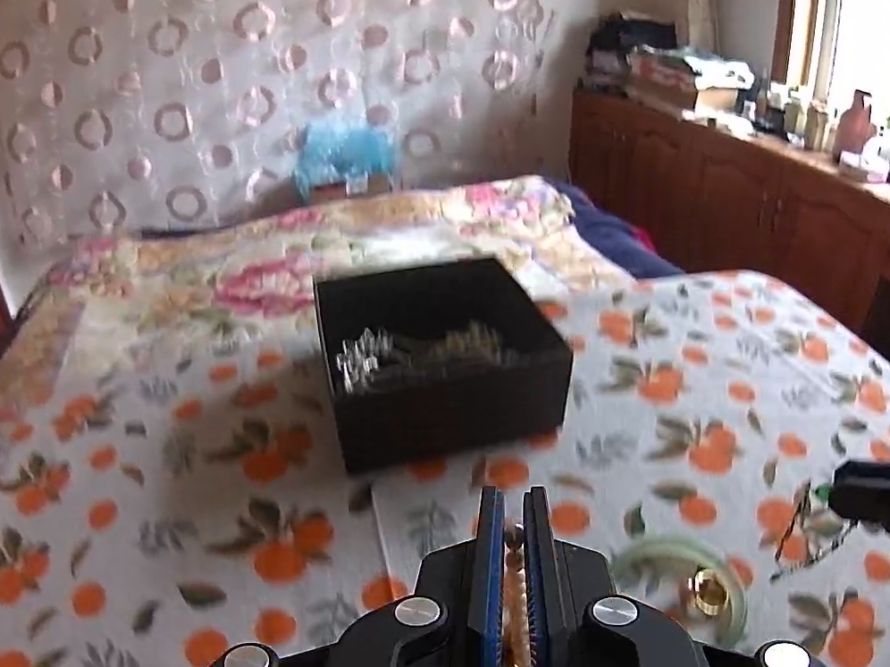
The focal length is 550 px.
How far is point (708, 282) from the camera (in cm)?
49.2
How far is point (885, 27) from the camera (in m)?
1.300
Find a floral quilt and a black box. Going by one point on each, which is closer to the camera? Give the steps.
Floral quilt: pixel (174, 511), depth ≈ 24.6 cm
Black box: pixel (487, 406), depth ≈ 28.4 cm
Comparison: 24.6 < 28.4
Closer to the camera: floral quilt
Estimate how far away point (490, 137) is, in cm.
208.2
